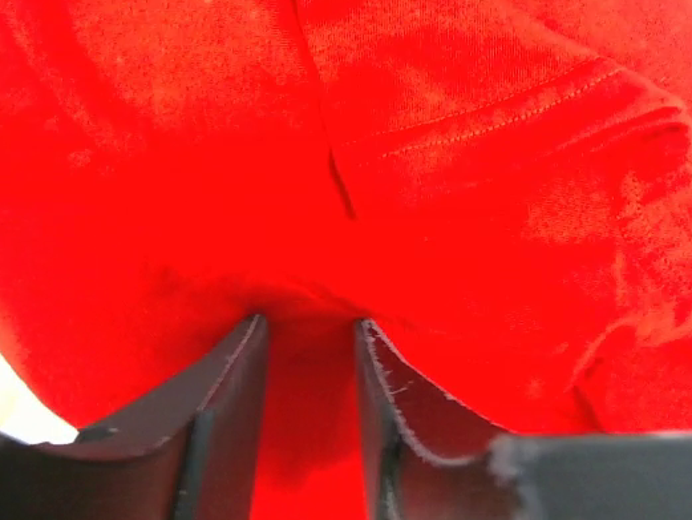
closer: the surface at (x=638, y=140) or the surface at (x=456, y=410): surface at (x=456, y=410)
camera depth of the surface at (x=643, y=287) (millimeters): 152
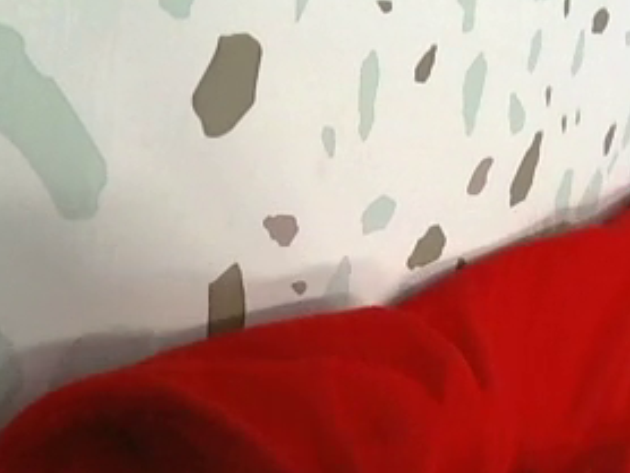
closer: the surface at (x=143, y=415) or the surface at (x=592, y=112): surface at (x=143, y=415)
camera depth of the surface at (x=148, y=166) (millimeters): 144
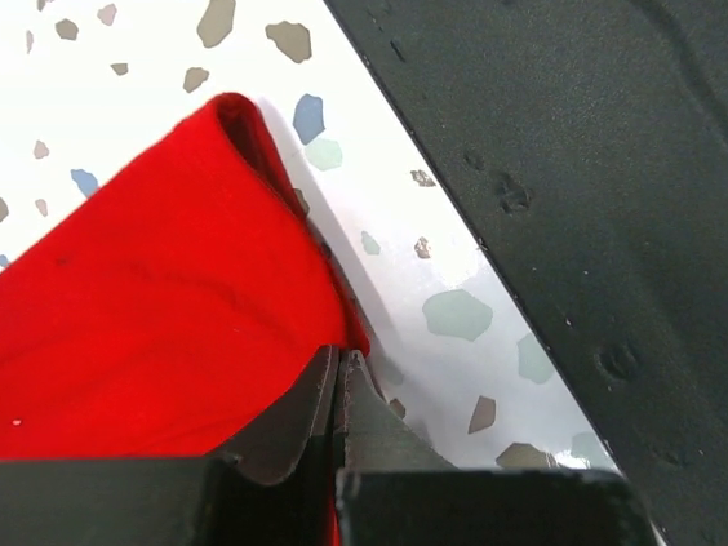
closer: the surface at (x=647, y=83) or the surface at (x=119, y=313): surface at (x=647, y=83)
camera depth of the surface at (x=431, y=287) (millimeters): 154
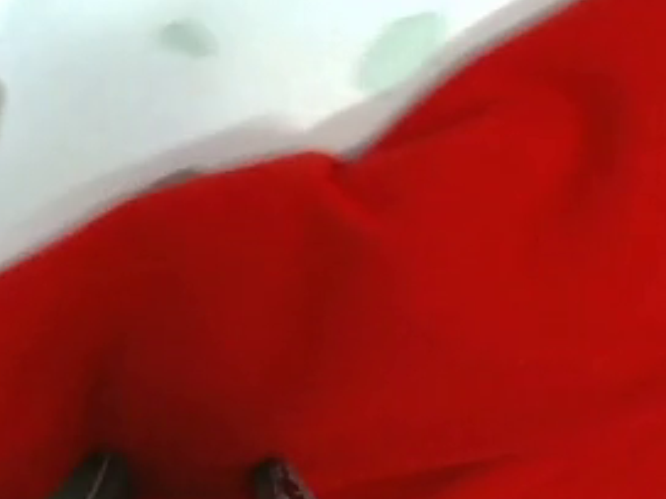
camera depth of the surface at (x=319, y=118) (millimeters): 134
